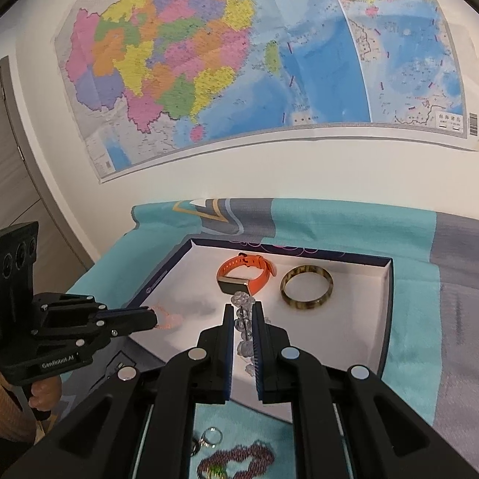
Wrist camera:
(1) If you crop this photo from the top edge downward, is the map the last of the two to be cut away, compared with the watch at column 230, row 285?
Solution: no
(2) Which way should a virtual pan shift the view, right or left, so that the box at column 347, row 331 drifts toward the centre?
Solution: right
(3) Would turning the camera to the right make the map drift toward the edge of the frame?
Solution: yes
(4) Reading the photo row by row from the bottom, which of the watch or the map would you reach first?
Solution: the watch
